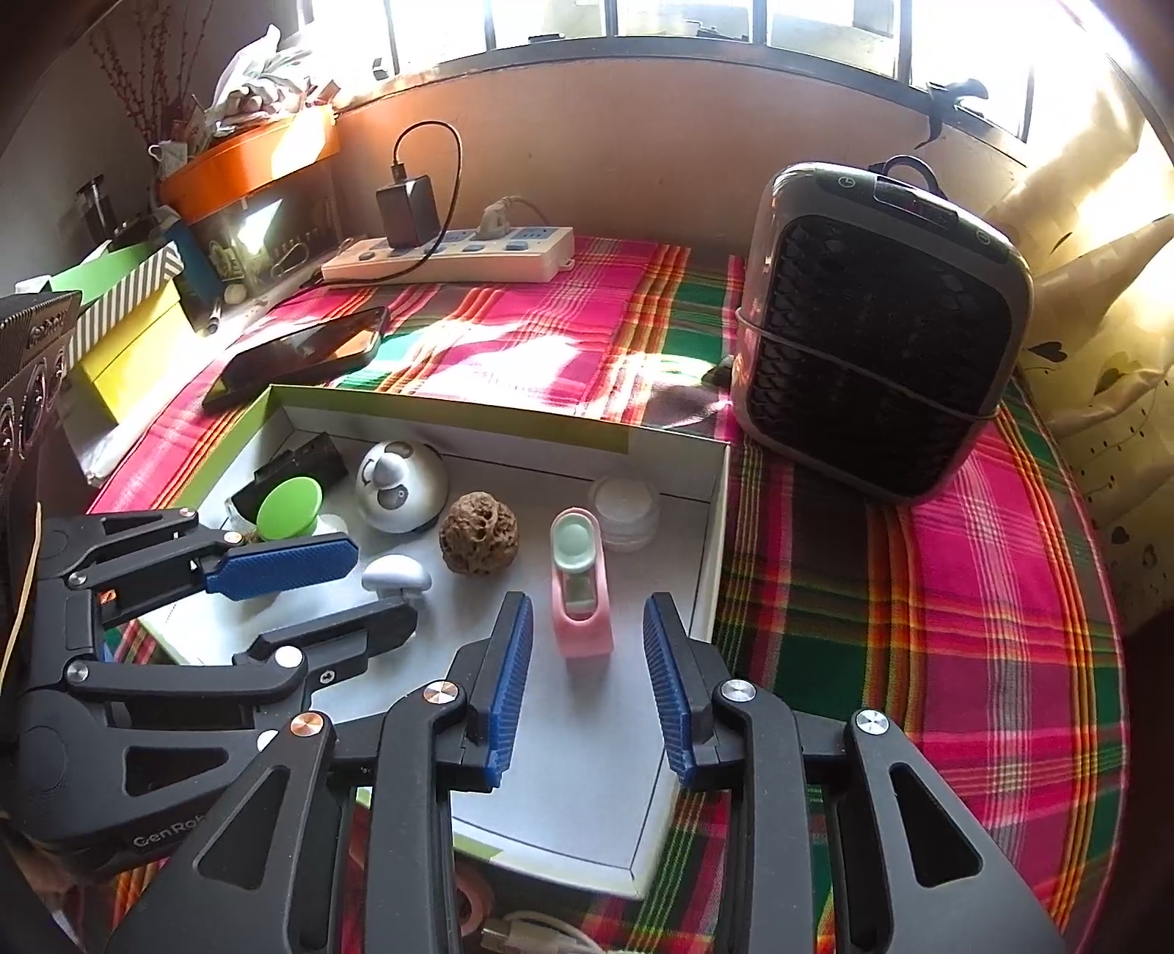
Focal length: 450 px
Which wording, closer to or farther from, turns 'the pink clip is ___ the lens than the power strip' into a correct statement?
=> Closer to.
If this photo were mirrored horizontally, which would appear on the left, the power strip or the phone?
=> The power strip.
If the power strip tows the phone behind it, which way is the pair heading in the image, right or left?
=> Right.
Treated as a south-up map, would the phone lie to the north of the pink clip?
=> No.
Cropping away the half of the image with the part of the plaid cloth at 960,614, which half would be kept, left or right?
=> Left.
